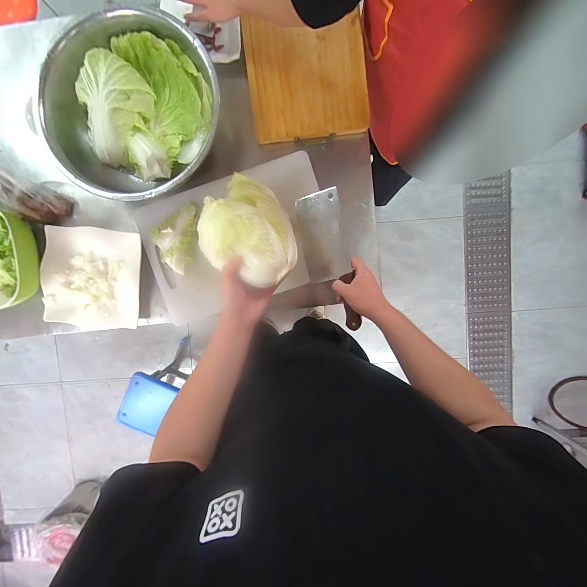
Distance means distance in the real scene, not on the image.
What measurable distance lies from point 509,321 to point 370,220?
4.659 feet

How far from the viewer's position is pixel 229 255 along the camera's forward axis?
0.431 meters

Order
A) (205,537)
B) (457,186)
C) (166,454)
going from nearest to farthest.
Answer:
1. (205,537)
2. (166,454)
3. (457,186)

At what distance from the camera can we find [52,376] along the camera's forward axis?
5.147 feet

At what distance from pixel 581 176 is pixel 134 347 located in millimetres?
2735

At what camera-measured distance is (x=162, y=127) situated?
0.624m

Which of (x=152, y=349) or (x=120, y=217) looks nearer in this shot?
(x=120, y=217)

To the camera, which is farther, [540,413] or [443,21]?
[540,413]

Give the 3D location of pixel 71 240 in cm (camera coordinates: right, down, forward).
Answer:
(-56.6, -13.5, 64.7)

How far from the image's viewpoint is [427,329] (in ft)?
4.965

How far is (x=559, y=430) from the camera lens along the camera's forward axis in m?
1.443

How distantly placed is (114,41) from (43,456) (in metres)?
2.297

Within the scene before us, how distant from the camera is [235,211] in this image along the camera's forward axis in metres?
0.428

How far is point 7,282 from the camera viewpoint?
2.114 ft

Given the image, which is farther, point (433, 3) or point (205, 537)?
point (433, 3)

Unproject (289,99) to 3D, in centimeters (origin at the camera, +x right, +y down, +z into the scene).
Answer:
(-1.0, -46.6, 60.9)

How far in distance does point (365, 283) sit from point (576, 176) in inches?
71.10

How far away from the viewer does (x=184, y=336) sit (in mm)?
1501

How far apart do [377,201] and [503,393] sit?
4.550 feet

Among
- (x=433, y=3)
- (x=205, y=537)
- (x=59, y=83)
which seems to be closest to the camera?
(x=205, y=537)

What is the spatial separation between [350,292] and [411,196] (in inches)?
50.26

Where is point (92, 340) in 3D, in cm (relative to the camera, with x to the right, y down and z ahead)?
(-118.1, 27.9, 149.0)

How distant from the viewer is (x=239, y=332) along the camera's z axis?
454mm
